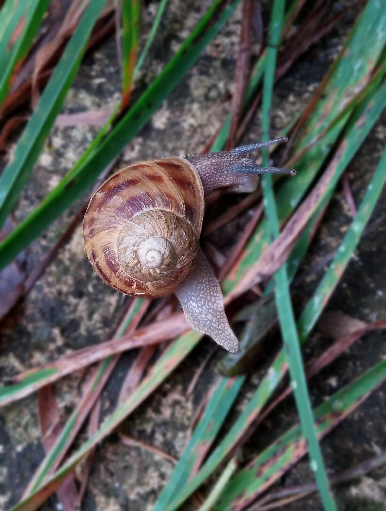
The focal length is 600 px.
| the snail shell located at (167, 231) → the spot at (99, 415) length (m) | 0.081 |
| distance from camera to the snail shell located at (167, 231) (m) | 0.125 |
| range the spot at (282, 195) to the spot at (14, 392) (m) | 0.097 |
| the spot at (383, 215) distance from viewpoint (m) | 0.184 |
